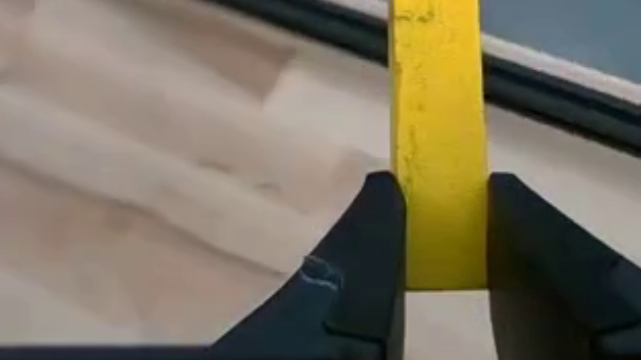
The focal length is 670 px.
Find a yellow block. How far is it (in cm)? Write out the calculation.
Position in the image: (437, 82)
Edges: (390, 78), (480, 76)
Size in the image = √((480 - 390)² + (78 - 76)²) = 90 px
Physical size ≈ 1.5 cm
Depth = focal length × physical size / size in the image = 670 × 1.5 / 90 = 11.2 cm
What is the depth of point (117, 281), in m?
0.333
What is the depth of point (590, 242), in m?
0.080
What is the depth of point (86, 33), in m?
0.407
